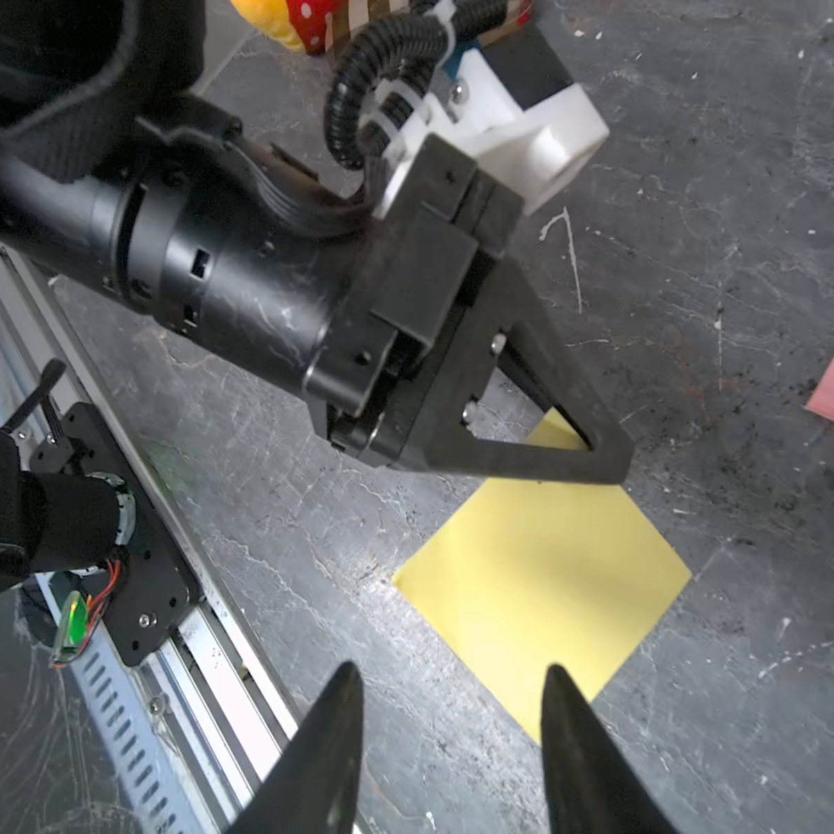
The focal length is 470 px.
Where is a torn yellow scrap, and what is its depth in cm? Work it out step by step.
Location: (548, 577)
Endpoints: (462, 659), (635, 504)
Apparent span = sqrt((635 - 462)**2 + (659 - 504)**2) = 232 px
True span ~ 7.7 cm
Distance from the camera = focal length * true span / apparent span = 470 * 7.7 / 232 = 15.6 cm
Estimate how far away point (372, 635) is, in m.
0.29
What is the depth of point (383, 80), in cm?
14.4
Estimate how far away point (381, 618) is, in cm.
29.0
